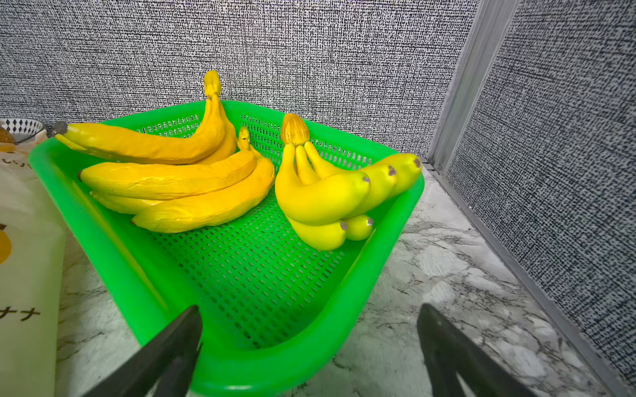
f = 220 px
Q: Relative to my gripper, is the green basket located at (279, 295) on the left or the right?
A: Left
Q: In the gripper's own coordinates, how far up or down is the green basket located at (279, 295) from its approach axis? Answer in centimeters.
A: 8.9 cm down
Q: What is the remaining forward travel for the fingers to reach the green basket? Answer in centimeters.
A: 8.6 cm
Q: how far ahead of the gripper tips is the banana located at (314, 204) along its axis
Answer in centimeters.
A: 10.6 cm
